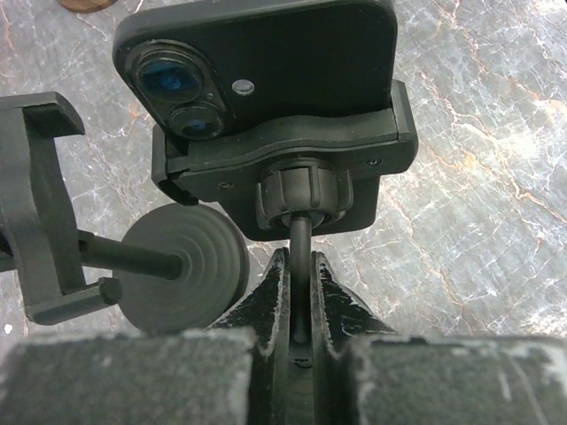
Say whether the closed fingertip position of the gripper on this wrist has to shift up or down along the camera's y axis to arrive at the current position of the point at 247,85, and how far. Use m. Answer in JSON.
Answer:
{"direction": "up", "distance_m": 0.051}

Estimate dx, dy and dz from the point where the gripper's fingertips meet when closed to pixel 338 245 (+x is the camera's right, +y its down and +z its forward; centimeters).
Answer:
(3.6, 0.8, 15.7)

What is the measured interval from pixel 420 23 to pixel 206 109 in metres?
0.312

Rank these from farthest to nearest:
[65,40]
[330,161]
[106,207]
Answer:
[65,40] > [106,207] > [330,161]

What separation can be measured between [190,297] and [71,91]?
24.6cm

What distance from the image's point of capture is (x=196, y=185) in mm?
123

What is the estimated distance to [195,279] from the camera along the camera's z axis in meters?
0.305

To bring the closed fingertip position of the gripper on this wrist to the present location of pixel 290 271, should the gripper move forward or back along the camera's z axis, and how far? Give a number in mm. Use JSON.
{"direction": "back", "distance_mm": 32}

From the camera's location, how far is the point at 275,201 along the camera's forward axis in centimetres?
11.3

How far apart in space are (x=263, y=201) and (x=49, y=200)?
0.242 feet

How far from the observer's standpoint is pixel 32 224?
125 millimetres

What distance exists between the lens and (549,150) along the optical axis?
29.3 cm

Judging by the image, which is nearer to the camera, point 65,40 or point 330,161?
point 330,161

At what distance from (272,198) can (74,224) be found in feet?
0.258

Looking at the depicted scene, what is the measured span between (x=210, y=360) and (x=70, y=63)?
1.479 ft

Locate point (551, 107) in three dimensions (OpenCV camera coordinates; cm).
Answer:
(22.2, -8.7, 30.0)

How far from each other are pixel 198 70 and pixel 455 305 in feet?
0.858

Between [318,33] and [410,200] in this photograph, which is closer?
[318,33]

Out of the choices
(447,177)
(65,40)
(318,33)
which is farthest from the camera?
(65,40)

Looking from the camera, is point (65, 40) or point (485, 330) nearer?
point (485, 330)

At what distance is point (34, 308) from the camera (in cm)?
12.2

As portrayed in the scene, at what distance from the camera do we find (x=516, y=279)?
275mm

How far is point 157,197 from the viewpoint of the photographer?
1.135 feet

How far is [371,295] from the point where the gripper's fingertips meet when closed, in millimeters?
162

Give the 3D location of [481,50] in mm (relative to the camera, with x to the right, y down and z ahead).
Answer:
(174, -142, 323)

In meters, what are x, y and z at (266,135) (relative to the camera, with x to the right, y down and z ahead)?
(-0.005, -0.022, 0.111)

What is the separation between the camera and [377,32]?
0.084m
